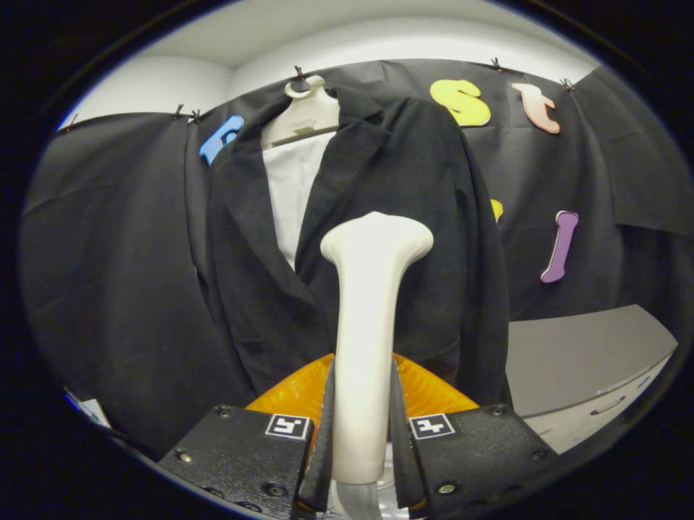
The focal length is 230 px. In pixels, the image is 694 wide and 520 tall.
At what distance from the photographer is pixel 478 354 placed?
0.273 m

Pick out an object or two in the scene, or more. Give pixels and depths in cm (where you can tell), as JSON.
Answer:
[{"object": "dark jacket", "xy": [417, 173], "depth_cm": 24.4}, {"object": "garment steamer", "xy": [367, 325]}, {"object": "white hanger", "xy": [303, 113]}]

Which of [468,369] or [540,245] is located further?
[540,245]

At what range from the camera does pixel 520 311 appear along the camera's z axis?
617 mm

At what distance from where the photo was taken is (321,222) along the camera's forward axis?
26.7 cm

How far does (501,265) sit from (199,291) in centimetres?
95.8

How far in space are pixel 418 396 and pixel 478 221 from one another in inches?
9.93

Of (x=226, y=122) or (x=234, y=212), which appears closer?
(x=234, y=212)

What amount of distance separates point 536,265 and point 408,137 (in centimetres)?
66.0

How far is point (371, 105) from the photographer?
23.7 cm

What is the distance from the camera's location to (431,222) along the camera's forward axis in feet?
0.810

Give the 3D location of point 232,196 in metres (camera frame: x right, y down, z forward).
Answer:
(-0.158, -0.098, 0.279)

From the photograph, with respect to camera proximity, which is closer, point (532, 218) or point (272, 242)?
point (272, 242)

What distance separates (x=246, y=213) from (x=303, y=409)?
26.9 cm

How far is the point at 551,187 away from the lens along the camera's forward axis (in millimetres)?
491

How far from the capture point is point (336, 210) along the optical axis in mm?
263

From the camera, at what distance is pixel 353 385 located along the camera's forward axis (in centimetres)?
9.8

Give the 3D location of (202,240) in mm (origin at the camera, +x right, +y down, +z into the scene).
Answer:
(-570, -87, 780)
